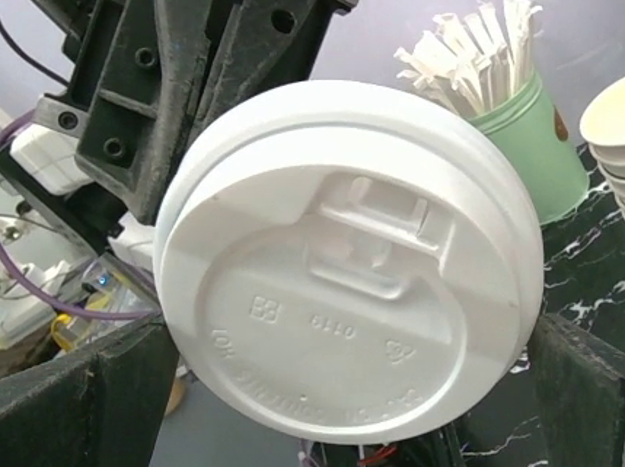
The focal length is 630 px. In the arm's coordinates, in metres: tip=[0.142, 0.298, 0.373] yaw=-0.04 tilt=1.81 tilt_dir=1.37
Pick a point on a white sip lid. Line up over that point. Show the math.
White sip lid: at (347, 245)
Spot straight below the gripper: (348, 325)
Gap right in the image ≈ 0.017 m
Gap up in the image ≈ -0.012 m, ignoring height (the point only appears above the landing spot because of the viewpoint)
Image right, in the arm's axes = (cos(yaw), sin(yaw)) = (cos(-0.04), sin(-0.04)) = (0.999, -0.040)
Image up, in the arm's axes = (-sin(yaw), cos(yaw)) = (0.040, 0.999)
Move = gap right * image right + gap up * image up = 0.017 * (0.999, -0.040) + (-0.012) * (0.040, 0.999) = (0.017, -0.013) m
New position = tip + move = (0.142, 0.298) + (0.017, -0.013) = (0.159, 0.285) m
Distance to move = sqrt(0.017^2 + (-0.013)^2) = 0.021 m
Lined up before moving (within 0.02 m)? 0.021 >= 0.02, so no
